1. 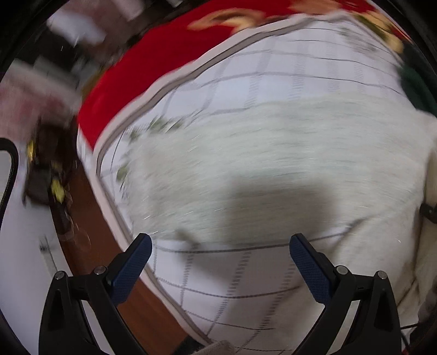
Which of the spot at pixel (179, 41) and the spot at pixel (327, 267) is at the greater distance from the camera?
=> The spot at pixel (179, 41) sits farther back.
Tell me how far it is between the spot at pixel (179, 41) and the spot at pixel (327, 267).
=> About 43.7 centimeters apart.
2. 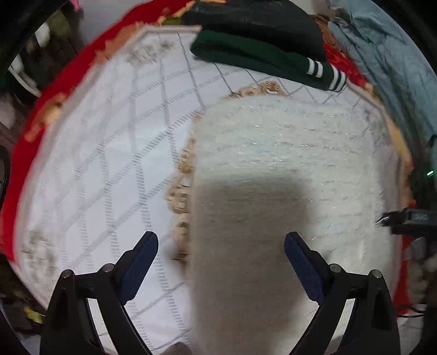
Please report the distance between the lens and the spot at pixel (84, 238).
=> It's about 16.3 centimeters away.
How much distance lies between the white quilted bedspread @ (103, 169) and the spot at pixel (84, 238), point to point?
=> Approximately 10.1 centimeters.
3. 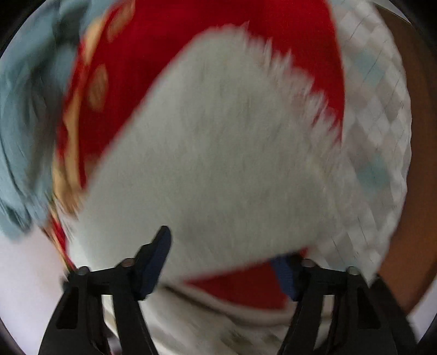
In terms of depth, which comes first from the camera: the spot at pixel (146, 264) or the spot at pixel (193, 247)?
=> The spot at pixel (146, 264) is closer.
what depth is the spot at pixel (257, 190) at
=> 11.9 centimeters.
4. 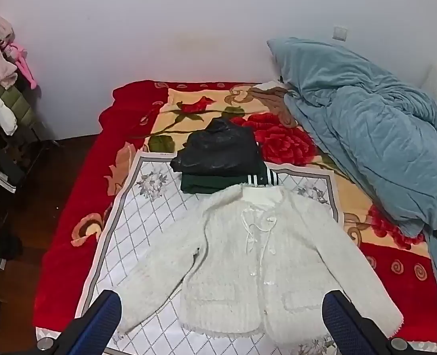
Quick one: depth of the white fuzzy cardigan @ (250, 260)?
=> The depth is 78.8 centimeters.
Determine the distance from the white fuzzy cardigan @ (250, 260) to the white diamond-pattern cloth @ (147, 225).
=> About 41.2 centimeters apart.
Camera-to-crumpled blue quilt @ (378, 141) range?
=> Maybe 85.4 centimeters.
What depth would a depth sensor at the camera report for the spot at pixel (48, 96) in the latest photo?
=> Its depth is about 148.1 centimeters.
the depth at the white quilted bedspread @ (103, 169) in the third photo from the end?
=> The white quilted bedspread @ (103, 169) in the third photo from the end sits about 19.2 centimeters away.
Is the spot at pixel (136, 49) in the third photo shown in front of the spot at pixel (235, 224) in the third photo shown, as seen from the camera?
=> No
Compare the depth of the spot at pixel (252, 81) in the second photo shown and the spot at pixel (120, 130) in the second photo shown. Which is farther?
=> The spot at pixel (252, 81) in the second photo shown, I'd say.
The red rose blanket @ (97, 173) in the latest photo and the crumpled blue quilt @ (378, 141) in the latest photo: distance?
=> ~125.9 centimeters
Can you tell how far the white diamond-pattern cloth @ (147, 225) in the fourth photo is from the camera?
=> The camera is 89.4 centimeters from the white diamond-pattern cloth @ (147, 225) in the fourth photo.
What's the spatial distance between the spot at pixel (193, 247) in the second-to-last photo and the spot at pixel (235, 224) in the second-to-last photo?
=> 4.8 centimeters
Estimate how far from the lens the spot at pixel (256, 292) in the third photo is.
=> Its depth is about 14.8 centimeters.
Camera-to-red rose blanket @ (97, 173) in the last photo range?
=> Looks like 106.0 centimeters.
